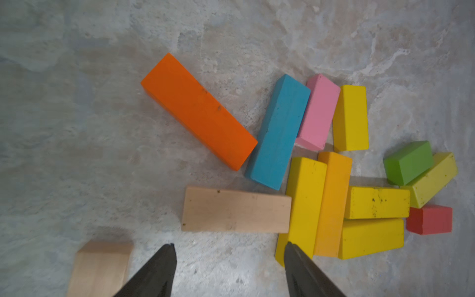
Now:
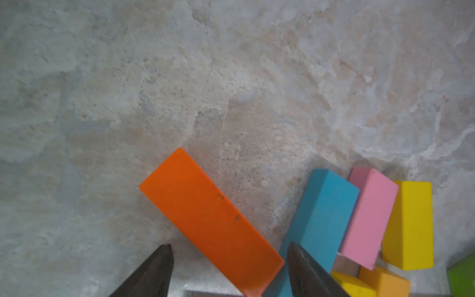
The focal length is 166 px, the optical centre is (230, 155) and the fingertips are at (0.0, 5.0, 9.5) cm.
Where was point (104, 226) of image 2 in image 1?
[116, 122]
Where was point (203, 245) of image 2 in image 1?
[195, 126]
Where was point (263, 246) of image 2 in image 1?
[240, 129]
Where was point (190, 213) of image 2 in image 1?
[182, 102]
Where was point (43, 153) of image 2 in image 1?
[58, 64]
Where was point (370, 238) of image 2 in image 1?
[320, 125]
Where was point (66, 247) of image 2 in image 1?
[89, 138]
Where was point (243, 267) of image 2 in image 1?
[226, 144]
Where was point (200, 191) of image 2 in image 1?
[188, 86]
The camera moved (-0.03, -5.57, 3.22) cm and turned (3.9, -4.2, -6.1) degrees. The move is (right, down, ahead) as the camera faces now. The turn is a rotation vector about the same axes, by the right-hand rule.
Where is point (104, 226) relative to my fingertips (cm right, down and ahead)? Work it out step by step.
Same point in image 1: (116, 122)
Lens distortion: small
Without the rotation = (116, 122) rotated by (-3.9, 4.2, 6.1) degrees = (138, 124)
Shift in y = 124 - 226 = -102 px
Pixels from centre = 124 - 155 = -31 px
Depth = (focal length * move down - pixels from centre * move ahead) / shift = (166 * (-5.57) - (-31) * 3.22) / (-102) = (-924.62 - (-99.82)) / (-102) = -824.8 / (-102) = 8.1 cm
Right of the camera: about -6.2 cm
Down from the camera: about 3.2 cm
From the fingertips = (right, down, depth) - fingertips = (-6.2, 3.2, 8.1) - (0.0, 5.0, 9.5) = (-6.2, -1.8, -1.4) cm
Would closing now pinch that exact spot? no
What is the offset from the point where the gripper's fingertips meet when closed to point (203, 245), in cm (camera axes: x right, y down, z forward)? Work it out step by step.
Same point in image 1: (195, 126)
Lens distortion: small
Without the rotation = (195, 126) rotated by (-3.9, 4.2, 6.1) degrees = (210, 135)
Shift in y = 135 - 245 = -110 px
Pixels from centre = 135 - 155 = -20 px
Depth = (focal length * move down - pixels from centre * move ahead) / shift = (166 * (-5.57) - (-20) * 3.22) / (-110) = (-924.62 - (-64.4)) / (-110) = -860.22 / (-110) = 7.8 cm
Right of the camera: about -1.3 cm
Down from the camera: about 4.0 cm
From the fingertips = (right, down, depth) - fingertips = (-1.3, 4.0, 7.8) - (0.0, 5.0, 9.5) = (-1.3, -1.0, -1.7) cm
Would closing now pinch that exact spot? maybe
